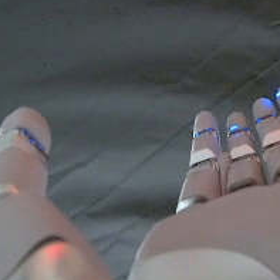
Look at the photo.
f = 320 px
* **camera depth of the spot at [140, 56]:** 0.703 metres.
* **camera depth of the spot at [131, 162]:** 0.727 metres.
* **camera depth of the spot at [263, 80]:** 0.574 metres.
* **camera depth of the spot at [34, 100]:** 0.856 metres.
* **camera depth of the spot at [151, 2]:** 0.683 metres.
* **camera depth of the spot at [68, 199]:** 0.816 metres.
